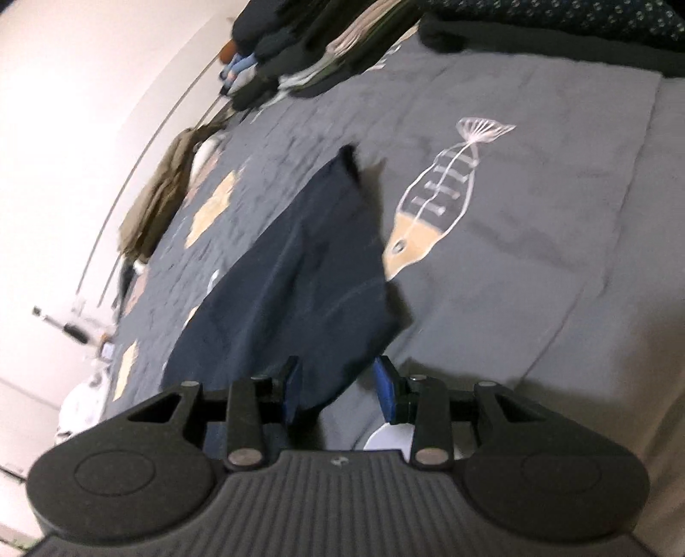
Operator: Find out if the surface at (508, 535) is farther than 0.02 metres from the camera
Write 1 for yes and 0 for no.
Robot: 1
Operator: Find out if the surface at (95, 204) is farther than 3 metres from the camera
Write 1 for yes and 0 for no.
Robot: 0
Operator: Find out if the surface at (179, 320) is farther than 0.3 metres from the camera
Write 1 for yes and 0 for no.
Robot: 1
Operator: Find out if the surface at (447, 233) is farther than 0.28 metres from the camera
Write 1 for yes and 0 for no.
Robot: 0
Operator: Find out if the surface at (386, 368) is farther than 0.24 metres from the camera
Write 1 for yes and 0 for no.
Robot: 0
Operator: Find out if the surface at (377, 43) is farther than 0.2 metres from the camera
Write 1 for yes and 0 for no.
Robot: 1
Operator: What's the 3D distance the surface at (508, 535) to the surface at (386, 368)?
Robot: Best guess: 0.085 metres.
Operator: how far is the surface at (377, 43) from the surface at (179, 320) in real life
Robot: Approximately 0.552 metres.
